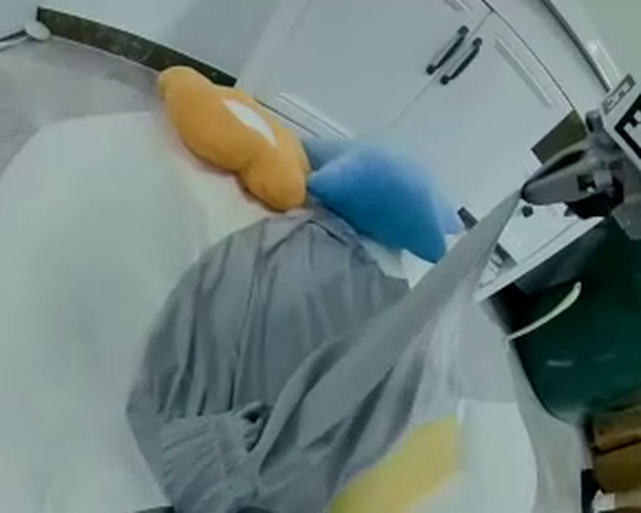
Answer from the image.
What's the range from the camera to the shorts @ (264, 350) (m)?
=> That's 0.273 m.
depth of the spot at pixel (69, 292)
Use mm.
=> Roughly 207 mm.
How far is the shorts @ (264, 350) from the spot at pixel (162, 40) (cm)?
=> The distance is about 120.0 cm.
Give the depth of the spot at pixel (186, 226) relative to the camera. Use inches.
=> Around 13.5 in.
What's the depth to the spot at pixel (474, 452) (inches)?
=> Estimated at 16.0 in.
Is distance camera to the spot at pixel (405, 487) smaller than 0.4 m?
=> Yes.
